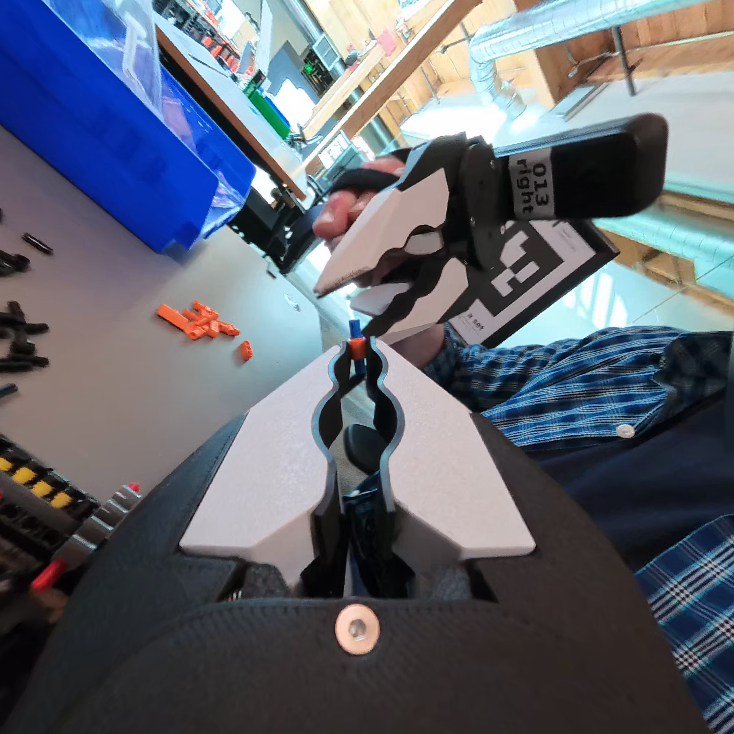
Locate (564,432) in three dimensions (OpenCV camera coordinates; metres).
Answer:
(0.175, 0.061, 0.322)

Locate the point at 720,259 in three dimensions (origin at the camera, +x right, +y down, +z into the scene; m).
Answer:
(2.427, -0.717, 2.564)

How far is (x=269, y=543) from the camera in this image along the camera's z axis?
0.204ft

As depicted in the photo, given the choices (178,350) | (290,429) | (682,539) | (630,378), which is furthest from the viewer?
(630,378)

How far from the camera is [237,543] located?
0.062 meters

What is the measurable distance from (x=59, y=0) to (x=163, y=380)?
0.319 m

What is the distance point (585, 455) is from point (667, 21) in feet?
13.828

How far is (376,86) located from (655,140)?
4.099 m

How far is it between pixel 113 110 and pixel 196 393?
0.250 metres

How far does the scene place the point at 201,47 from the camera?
74.35 inches

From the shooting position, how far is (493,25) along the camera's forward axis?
334.4 centimetres

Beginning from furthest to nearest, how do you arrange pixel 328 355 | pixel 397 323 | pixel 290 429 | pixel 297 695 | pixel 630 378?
pixel 630 378 → pixel 397 323 → pixel 328 355 → pixel 290 429 → pixel 297 695

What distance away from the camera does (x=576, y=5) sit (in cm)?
237.3

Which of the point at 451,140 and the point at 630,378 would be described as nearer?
the point at 451,140

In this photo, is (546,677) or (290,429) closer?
(546,677)

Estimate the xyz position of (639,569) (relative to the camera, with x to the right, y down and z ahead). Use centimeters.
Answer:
(17.3, 13.1, 22.5)

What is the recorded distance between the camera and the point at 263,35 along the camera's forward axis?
2420 millimetres

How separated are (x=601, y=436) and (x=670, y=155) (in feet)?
10.534

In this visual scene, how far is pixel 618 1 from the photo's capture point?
2.097m

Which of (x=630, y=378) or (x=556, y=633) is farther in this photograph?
(x=630, y=378)

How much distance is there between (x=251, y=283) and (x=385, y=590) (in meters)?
0.446

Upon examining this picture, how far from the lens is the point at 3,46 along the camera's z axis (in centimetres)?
27.9

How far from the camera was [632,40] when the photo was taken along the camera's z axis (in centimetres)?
319.6
